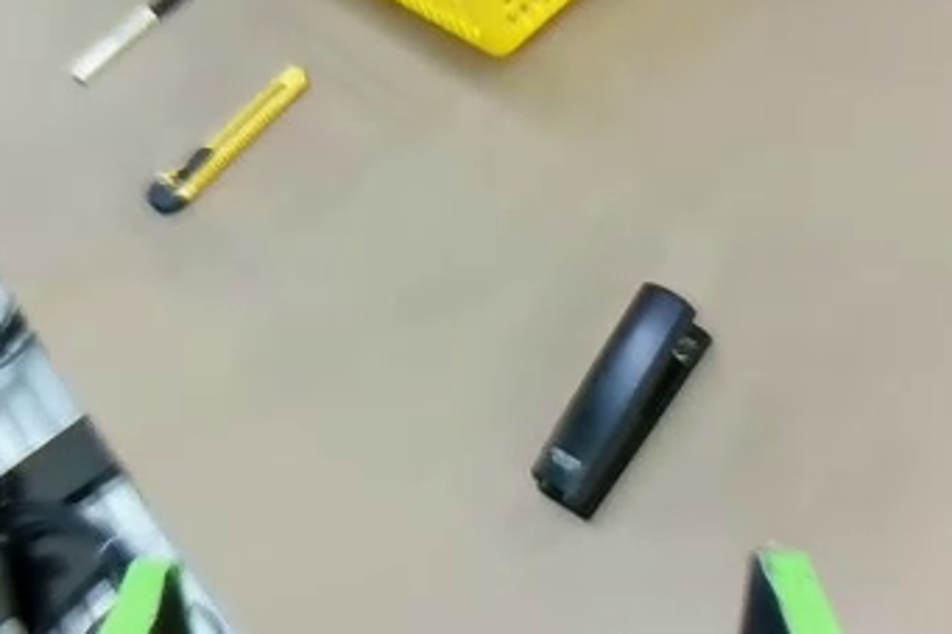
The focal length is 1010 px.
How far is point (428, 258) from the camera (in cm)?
61.2
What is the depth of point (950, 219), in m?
0.523
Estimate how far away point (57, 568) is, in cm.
72.3
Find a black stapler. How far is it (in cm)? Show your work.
Location: (660, 342)
Edge pixels: (552, 500), (684, 302)
Apparent size = sqrt((684 - 552)**2 + (500 - 302)**2) = 238 px
Real size ~ 11.6 cm
Depth = focal length * real size / apparent size = 1010 * 11.6 / 238 = 49.2 cm
